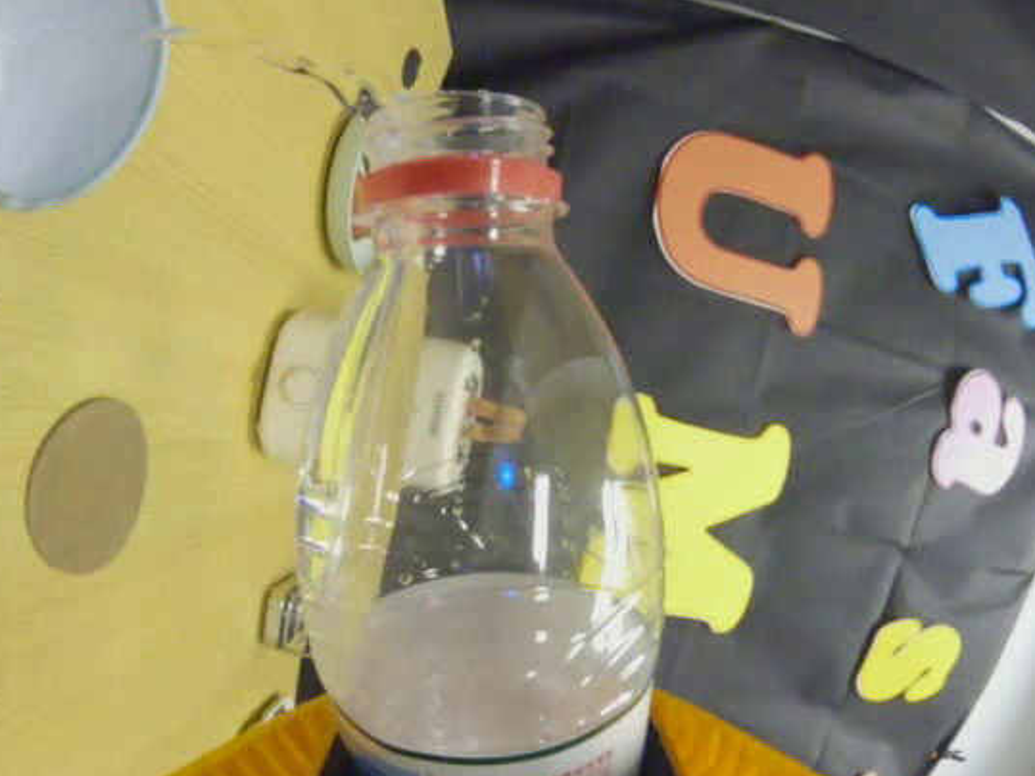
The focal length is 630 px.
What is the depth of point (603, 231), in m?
0.82
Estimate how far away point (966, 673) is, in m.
0.98
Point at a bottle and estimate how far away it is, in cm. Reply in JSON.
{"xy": [482, 546], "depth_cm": 8.7}
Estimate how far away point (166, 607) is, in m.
0.38
